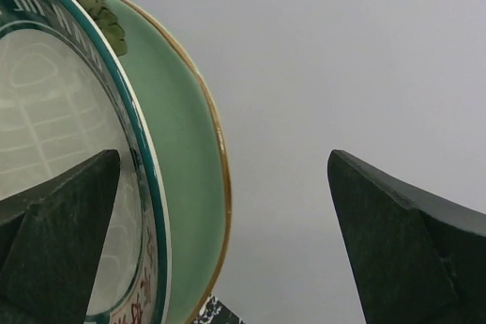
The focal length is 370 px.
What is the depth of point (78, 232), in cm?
10.8
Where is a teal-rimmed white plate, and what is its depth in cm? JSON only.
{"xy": [31, 84], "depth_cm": 19.0}
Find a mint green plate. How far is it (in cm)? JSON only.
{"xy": [171, 90], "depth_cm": 15.1}
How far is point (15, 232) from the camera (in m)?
0.077
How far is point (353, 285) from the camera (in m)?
0.525
